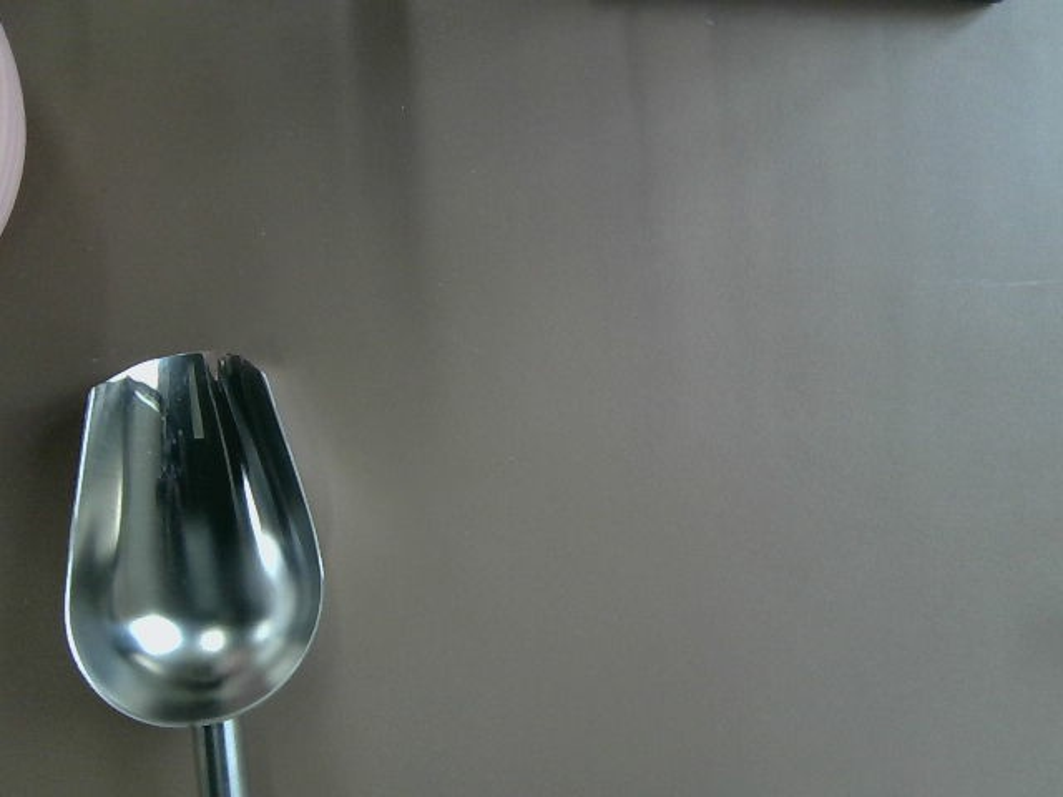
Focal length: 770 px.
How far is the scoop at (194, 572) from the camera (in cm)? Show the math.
Real span ≈ 14.9 cm
Edges: (194, 354), (194, 728)
Apparent span = 728 - 354 = 374 px
Depth = focal length · real span / apparent span = 770 · 14.9 / 374 = 30.7 cm
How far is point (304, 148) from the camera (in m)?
0.34
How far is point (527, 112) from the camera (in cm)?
34.9
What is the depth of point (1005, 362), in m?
0.39
